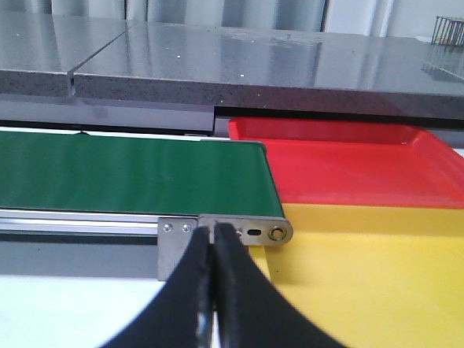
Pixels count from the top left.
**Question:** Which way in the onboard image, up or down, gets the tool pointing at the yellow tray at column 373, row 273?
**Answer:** down

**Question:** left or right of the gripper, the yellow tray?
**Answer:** right

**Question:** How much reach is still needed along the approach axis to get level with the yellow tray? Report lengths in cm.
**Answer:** 20.6 cm

